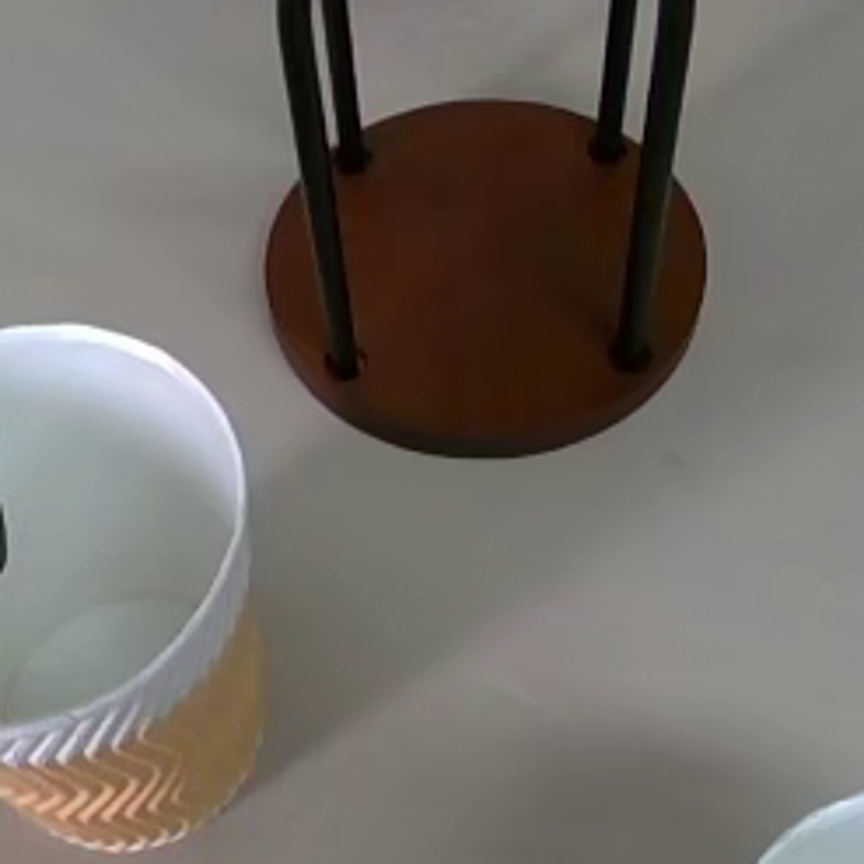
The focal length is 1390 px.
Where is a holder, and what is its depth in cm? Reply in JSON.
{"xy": [494, 218], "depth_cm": 33.4}
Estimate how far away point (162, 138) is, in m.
0.364
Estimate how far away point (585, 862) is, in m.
0.262
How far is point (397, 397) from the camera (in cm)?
30.9
